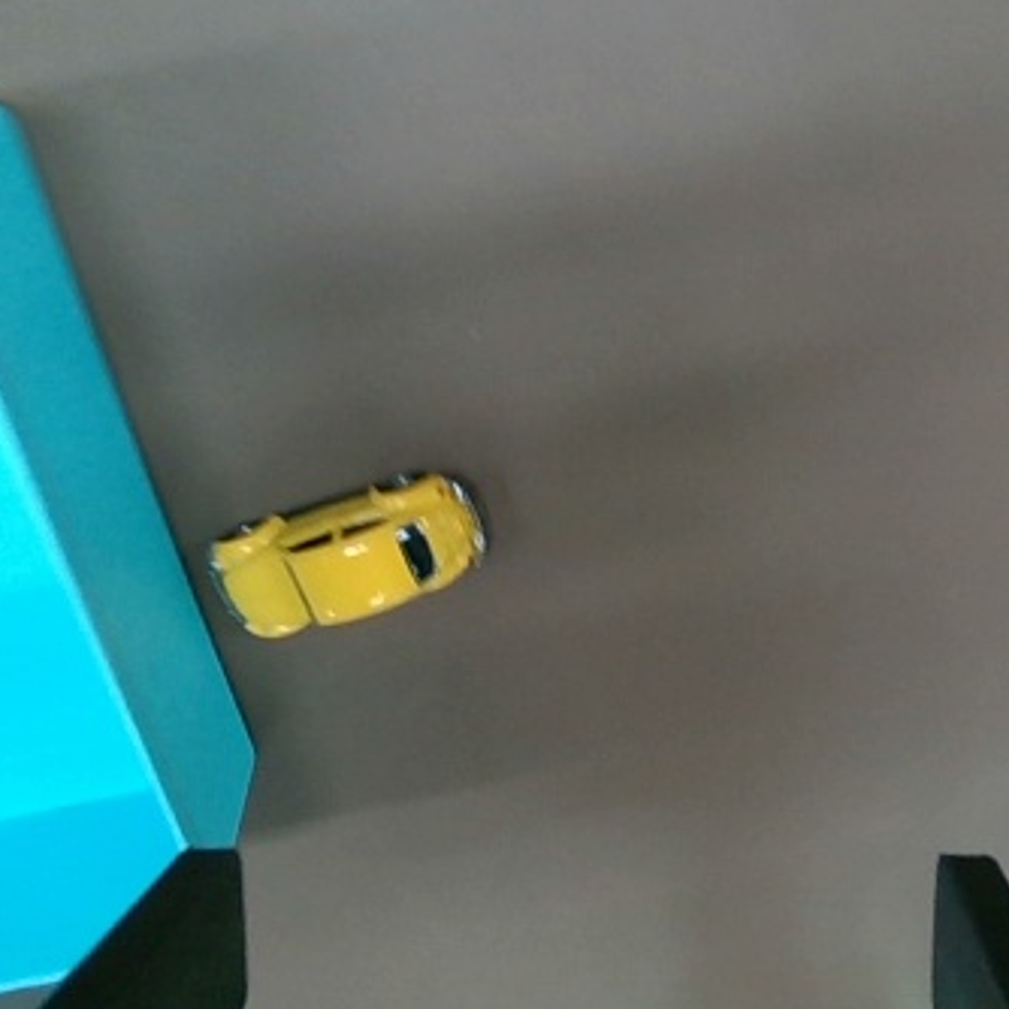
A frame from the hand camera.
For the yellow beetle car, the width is 4.9 centimeters.
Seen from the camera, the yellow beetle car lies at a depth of 46.4 centimeters.
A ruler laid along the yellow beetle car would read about 10.9 centimeters.
